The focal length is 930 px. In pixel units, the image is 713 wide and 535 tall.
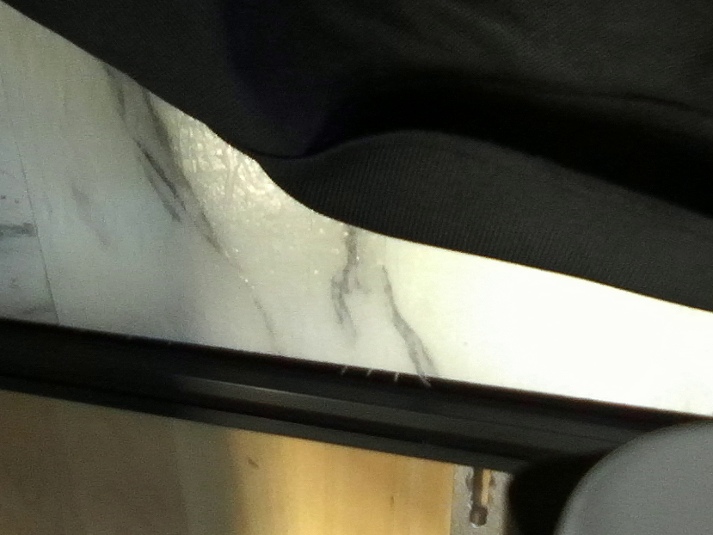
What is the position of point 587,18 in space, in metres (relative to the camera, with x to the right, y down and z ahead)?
(0.053, -0.057, 0.205)

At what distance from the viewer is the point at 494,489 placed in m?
0.32

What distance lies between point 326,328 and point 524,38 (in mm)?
122

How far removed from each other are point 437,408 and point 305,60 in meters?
0.12

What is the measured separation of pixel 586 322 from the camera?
27.0 centimetres

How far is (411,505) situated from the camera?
342 mm

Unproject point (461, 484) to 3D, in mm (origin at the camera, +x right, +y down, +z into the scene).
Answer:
(36, 74, 322)

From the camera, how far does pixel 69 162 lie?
0.28m

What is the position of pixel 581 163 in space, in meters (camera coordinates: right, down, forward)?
(0.053, -0.024, 0.214)

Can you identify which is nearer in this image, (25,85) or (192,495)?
(25,85)

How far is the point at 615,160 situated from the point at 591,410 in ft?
0.33

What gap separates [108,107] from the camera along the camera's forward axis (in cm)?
27.0

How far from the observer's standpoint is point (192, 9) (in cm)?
20.3

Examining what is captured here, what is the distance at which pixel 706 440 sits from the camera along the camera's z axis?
2.95 inches

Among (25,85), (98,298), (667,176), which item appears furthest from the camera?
(98,298)

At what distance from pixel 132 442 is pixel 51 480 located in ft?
0.16

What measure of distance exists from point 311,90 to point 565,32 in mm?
61

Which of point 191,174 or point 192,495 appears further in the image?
point 192,495

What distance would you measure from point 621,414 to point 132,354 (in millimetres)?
159

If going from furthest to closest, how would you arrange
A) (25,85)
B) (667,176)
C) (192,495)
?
(192,495)
(25,85)
(667,176)

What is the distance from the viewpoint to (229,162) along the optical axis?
0.886 ft

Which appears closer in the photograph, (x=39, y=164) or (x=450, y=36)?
(x=450, y=36)

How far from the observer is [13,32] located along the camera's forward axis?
265 mm
